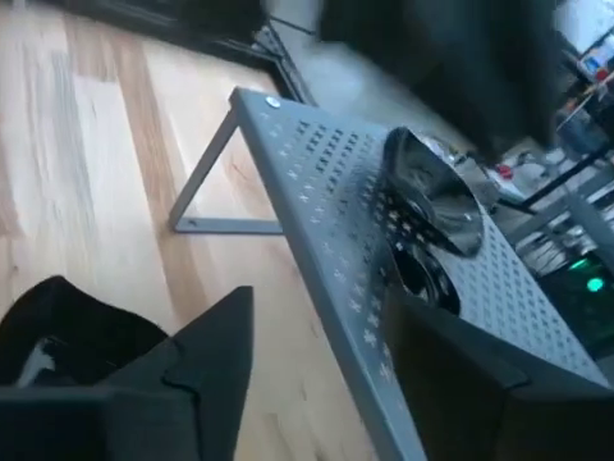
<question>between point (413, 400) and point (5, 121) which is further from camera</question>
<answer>Point (5, 121)</answer>
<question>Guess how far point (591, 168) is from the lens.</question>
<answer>337.7 cm</answer>
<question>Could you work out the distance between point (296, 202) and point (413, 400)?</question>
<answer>14.3 cm</answer>
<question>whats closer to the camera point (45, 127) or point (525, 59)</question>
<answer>Point (525, 59)</answer>
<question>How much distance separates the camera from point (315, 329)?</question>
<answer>36.4 cm</answer>
